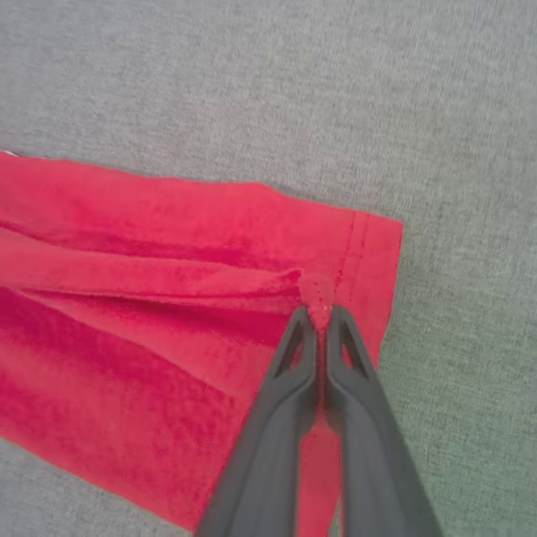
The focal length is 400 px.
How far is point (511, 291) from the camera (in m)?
0.146
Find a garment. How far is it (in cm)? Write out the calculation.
Position in the image: (66, 294)
Endpoints: (55, 463), (104, 169)
Span in pixels = sqrt((104 - 55)^2 + (463 - 169)^2) = 298 px
Actual span: about 11.7 cm
Distance from the camera = focal length * actual span / span in pixels = 400 * 11.7 / 298 = 15.7 cm
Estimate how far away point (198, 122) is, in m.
0.175
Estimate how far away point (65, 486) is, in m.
0.153
